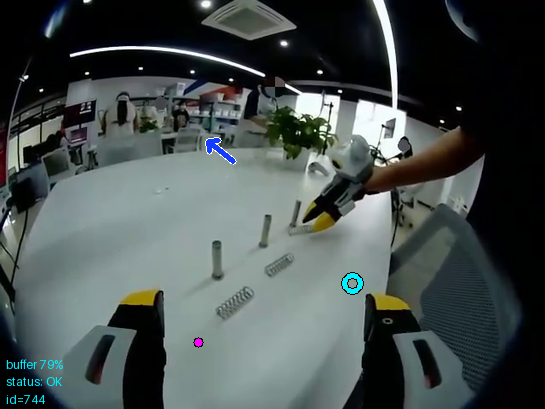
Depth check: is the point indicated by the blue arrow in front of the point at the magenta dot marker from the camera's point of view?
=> no
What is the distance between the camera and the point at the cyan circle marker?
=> 24 cm
